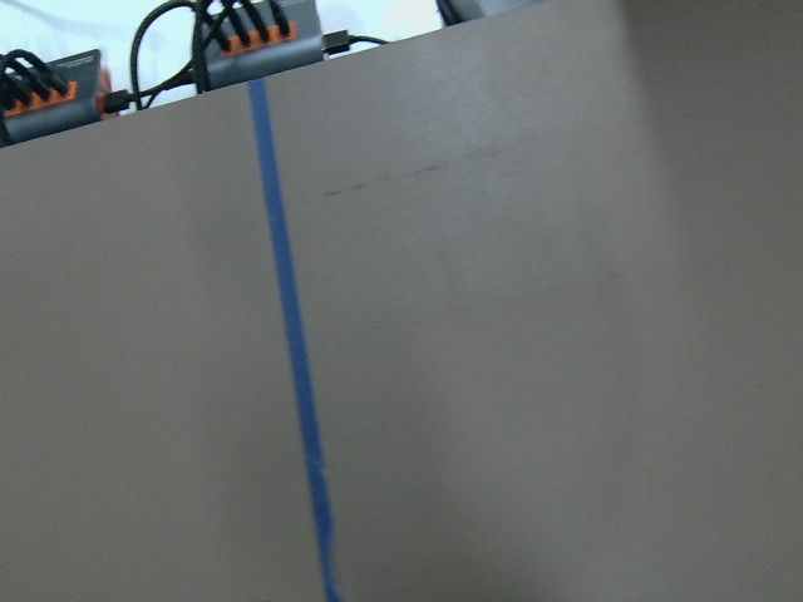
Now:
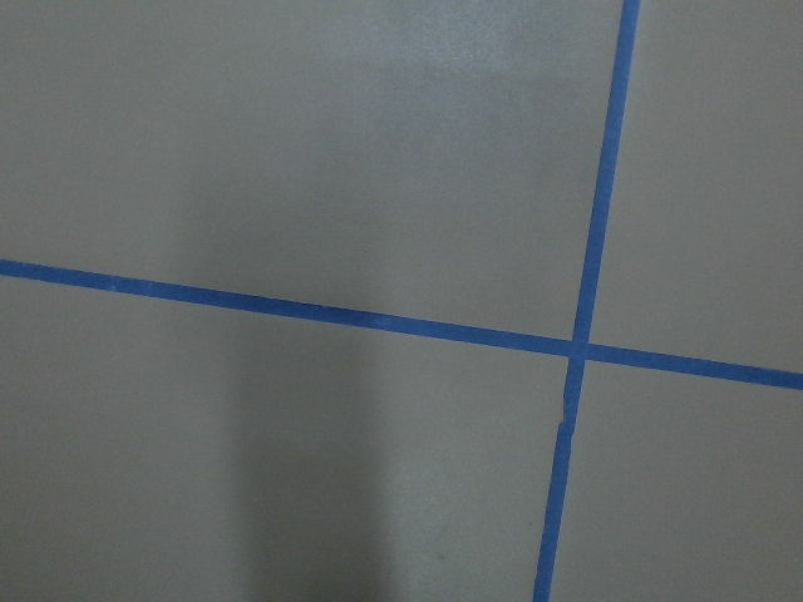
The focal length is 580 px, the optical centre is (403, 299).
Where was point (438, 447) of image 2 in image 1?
out of view
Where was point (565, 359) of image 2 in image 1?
out of view
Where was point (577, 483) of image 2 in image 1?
out of view
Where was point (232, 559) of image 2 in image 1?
out of view
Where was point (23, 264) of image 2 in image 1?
out of view
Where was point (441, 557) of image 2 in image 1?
out of view
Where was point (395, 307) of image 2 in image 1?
out of view
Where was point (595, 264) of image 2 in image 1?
out of view
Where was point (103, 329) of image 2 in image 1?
out of view
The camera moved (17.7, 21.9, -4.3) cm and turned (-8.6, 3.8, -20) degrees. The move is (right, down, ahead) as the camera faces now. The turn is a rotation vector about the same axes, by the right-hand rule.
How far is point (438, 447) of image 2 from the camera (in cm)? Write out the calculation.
In image 1: out of view, so can't triangulate
Estimated depth ~ 35.7 cm
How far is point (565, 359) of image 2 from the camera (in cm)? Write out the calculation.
In image 1: out of view, so can't triangulate
Estimated depth ~ 35.3 cm
